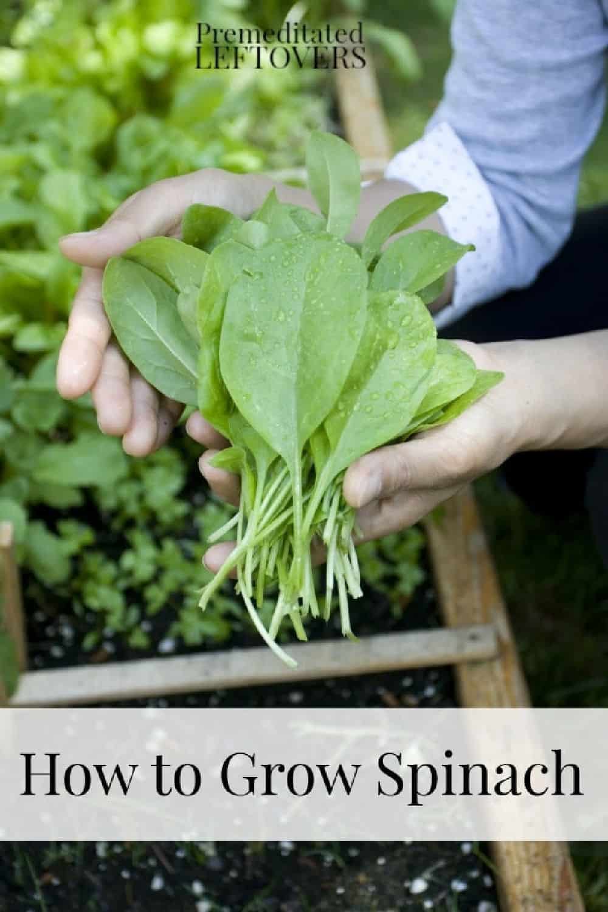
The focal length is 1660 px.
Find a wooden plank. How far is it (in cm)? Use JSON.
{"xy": [252, 669], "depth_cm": 99.9}
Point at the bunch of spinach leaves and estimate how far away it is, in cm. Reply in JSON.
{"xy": [297, 362], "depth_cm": 75.9}
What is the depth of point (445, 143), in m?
0.988
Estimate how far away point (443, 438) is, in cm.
77.1
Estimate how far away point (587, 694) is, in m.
1.101
